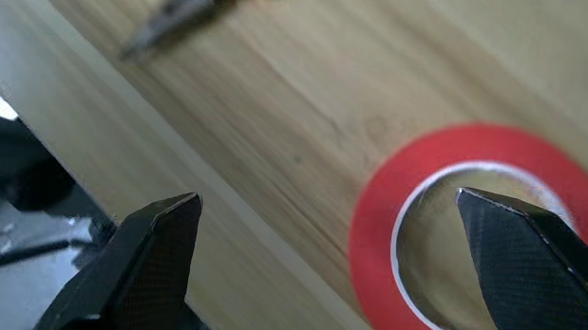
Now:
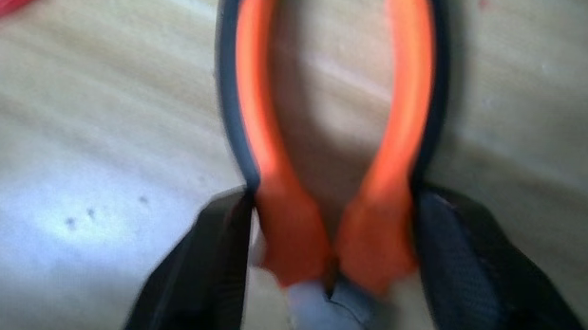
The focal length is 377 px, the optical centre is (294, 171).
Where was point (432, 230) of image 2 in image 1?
on the gripper
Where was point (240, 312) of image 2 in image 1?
on the gripper
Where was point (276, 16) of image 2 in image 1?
out of view
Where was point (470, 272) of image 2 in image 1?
on the gripper
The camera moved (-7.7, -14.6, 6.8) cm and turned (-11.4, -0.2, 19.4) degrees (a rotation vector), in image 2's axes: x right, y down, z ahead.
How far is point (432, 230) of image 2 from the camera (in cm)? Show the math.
Match in image 1: it moves with the camera, so can't triangulate
Depth by eye: about 8.1 cm
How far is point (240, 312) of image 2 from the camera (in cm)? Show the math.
Match in image 1: it moves with the camera, so can't triangulate
Depth by eye: about 7.7 cm
